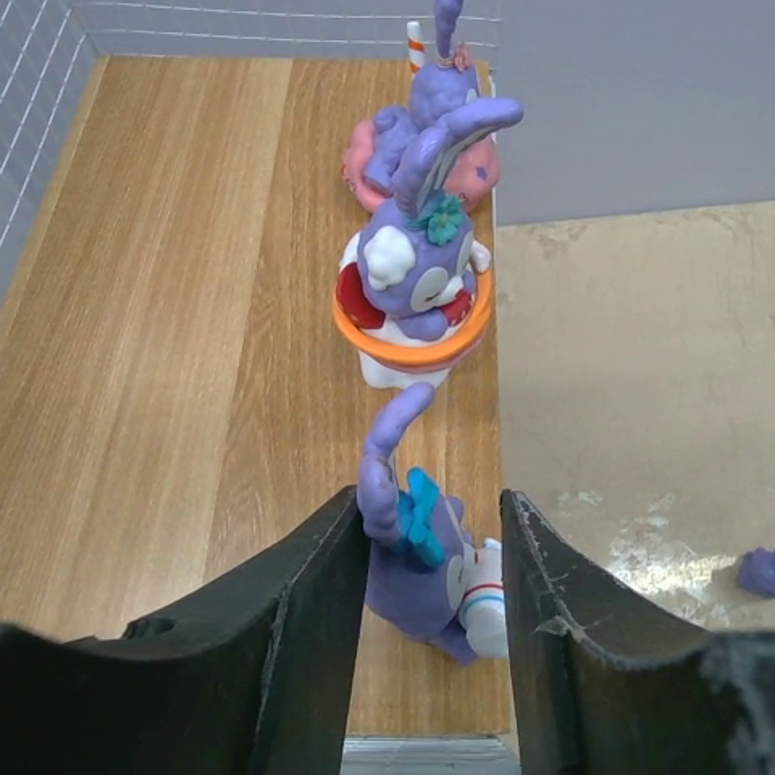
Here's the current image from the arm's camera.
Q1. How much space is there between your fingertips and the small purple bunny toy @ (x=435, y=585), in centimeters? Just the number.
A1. 2.1

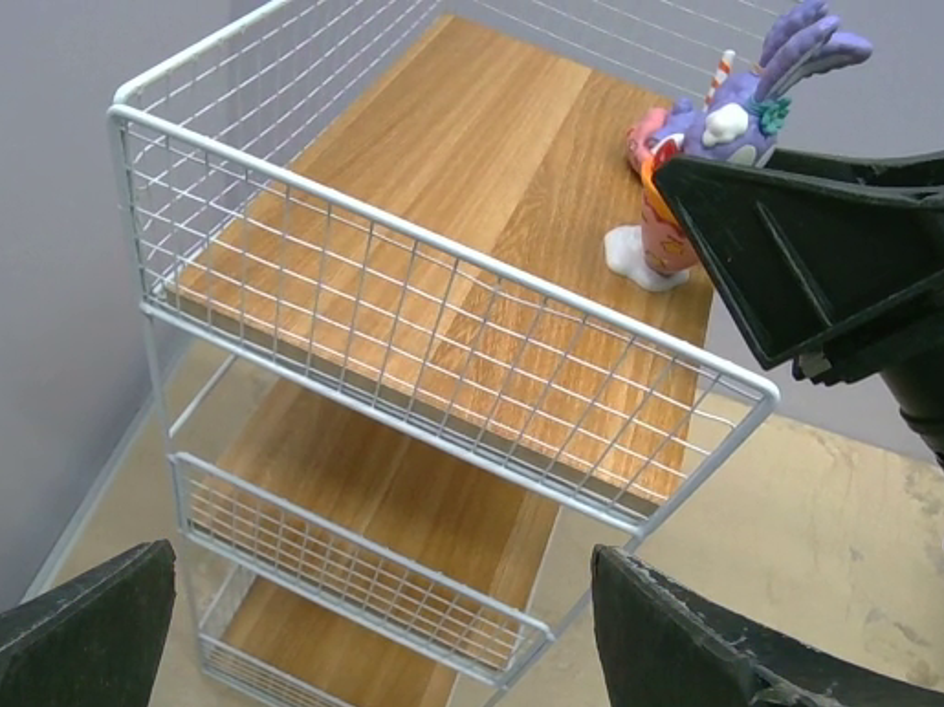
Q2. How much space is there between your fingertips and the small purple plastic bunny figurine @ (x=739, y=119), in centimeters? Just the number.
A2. 20.6

